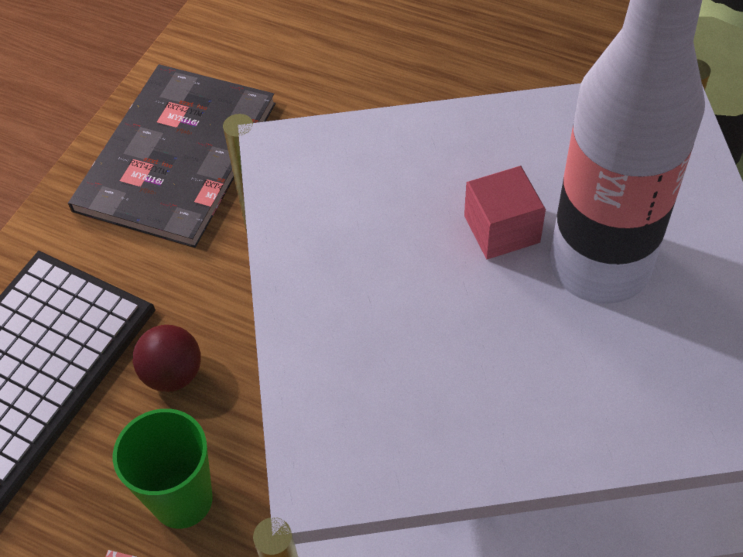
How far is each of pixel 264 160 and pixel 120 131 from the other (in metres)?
0.434

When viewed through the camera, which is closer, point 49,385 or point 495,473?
point 495,473

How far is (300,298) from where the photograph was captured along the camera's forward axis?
24.71 inches

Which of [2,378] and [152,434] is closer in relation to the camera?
[152,434]

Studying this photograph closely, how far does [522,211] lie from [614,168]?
9.8 centimetres

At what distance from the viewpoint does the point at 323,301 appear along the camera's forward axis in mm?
626

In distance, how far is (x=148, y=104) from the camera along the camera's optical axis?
1.094 metres

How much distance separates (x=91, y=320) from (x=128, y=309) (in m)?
0.033

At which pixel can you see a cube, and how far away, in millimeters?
(504, 212), 614 millimeters

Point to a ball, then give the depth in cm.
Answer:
(166, 358), 88.4 cm

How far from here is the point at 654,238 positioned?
575mm

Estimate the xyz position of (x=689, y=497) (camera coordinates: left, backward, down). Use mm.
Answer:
(-206, -696, 142)

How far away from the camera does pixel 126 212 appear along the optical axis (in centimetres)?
101.7

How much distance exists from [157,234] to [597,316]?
20.69 inches

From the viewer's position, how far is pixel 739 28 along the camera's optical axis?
0.825 metres

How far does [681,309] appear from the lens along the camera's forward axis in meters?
0.615

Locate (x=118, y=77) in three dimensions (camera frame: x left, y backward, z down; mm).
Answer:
(486, -2068, -385)

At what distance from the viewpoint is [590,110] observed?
1.681 ft

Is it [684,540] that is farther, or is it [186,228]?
[186,228]
